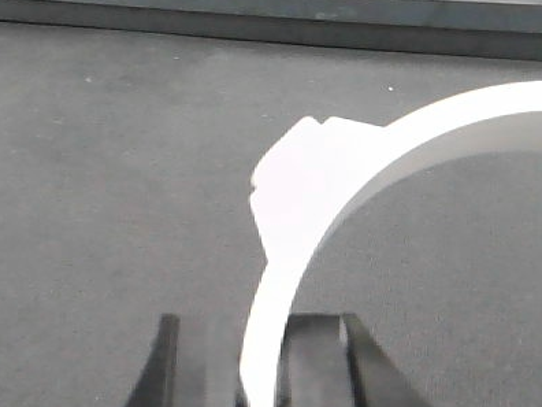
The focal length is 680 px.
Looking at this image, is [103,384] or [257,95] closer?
[103,384]

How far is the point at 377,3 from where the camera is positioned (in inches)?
35.55

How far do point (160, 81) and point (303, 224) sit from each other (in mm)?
802

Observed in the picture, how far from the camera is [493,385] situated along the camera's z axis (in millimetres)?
468

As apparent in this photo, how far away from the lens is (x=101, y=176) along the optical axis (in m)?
0.708

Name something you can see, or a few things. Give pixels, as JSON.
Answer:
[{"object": "similar white curved band", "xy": [435, 128]}]

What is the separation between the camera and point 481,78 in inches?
33.63

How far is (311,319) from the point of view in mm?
108

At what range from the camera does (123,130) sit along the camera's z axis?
78.7 cm

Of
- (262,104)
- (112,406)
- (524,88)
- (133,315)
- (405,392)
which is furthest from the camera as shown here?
(262,104)

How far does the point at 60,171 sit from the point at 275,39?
0.406m

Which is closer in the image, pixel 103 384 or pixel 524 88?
pixel 524 88

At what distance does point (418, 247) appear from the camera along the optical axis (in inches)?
23.27

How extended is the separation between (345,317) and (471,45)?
2.824ft

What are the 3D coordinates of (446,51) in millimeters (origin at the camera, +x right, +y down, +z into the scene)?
(237, -205, 916)

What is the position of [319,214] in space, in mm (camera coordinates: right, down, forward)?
(9, 2, 125)

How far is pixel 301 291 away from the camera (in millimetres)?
550

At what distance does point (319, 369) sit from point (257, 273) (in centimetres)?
47.0
